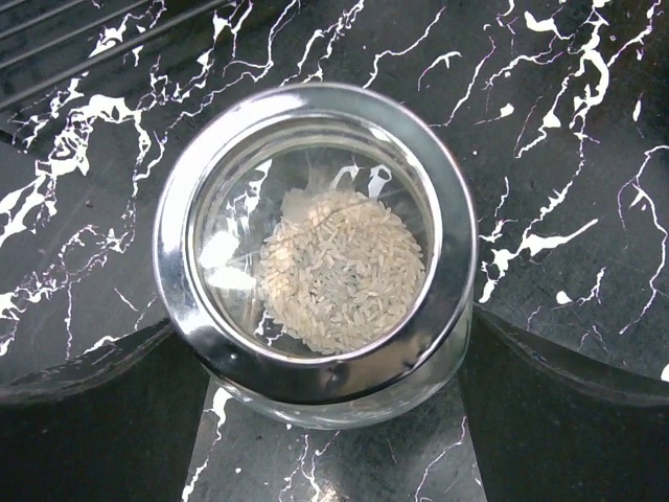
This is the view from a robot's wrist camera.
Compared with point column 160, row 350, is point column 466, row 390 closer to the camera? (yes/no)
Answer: no
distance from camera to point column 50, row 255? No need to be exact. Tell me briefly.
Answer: About 20 centimeters from the camera.
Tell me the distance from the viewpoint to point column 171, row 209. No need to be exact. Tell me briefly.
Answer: Its depth is about 10 centimeters.
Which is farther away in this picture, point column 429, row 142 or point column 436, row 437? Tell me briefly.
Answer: My answer is point column 436, row 437.
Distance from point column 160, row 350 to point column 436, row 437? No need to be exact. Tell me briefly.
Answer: About 13 centimeters.
